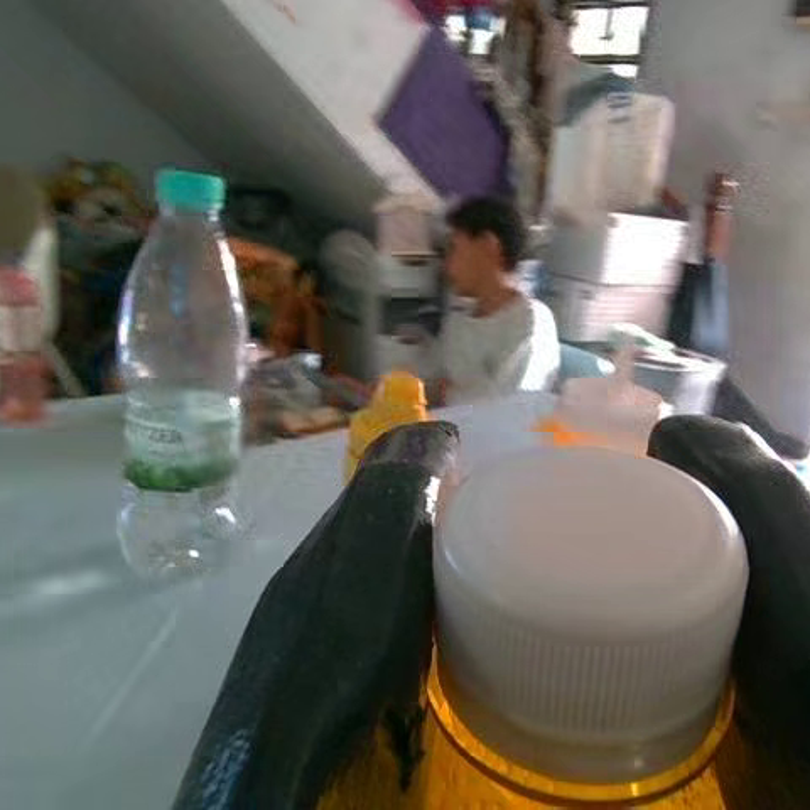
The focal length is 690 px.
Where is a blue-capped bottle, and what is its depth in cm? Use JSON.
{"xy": [183, 328], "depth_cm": 34.2}
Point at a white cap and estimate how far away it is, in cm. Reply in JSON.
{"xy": [591, 566], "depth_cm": 6.0}
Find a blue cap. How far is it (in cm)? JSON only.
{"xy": [179, 189], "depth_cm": 33.1}
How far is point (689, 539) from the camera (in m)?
0.063
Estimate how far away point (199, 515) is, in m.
0.373
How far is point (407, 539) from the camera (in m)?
0.067
